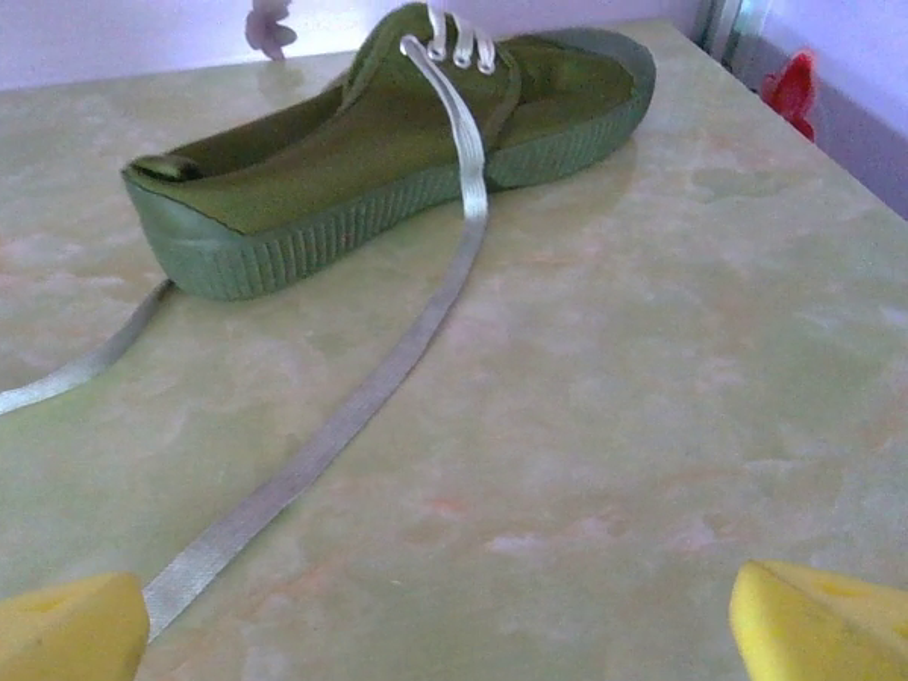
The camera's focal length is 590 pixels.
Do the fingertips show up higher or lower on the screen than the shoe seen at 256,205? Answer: lower
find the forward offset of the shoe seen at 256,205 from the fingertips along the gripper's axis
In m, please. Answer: approx. 0.145 metres
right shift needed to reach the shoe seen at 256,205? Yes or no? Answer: no
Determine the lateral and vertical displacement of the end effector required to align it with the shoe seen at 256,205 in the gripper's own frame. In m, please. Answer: 0.063 metres to the left and 0.036 metres up
